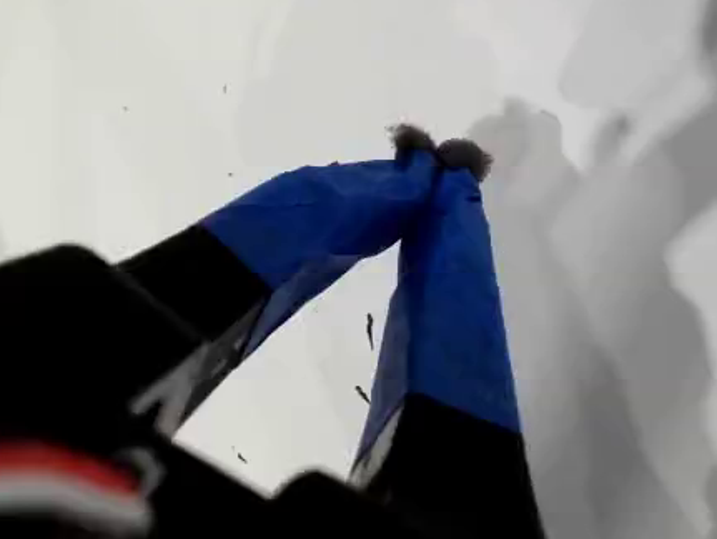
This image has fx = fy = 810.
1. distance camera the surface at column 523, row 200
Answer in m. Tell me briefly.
0.180 m from the camera.
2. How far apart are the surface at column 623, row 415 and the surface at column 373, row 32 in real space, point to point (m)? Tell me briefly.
~0.106 m
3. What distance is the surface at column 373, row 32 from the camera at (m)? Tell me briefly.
0.196 m.
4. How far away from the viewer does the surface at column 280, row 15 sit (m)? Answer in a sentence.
The surface at column 280, row 15 sits about 0.212 m away.
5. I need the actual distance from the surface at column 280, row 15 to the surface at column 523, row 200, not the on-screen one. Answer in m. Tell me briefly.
Just about 0.083 m.
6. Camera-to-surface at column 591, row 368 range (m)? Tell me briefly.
Depth: 0.177 m.
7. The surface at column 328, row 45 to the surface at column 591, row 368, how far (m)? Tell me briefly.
Around 0.102 m.
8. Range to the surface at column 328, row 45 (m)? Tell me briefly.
0.205 m from the camera.
